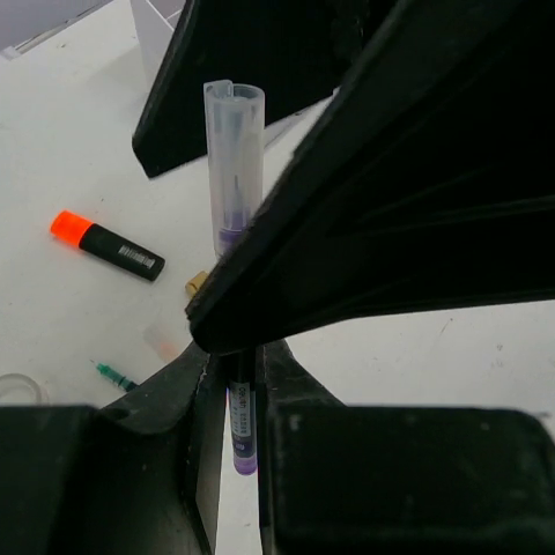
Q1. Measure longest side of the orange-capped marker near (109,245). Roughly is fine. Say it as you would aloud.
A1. Eleven centimetres

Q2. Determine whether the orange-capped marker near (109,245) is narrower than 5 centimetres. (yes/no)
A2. Yes

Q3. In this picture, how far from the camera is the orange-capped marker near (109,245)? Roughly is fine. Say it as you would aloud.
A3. Forty centimetres

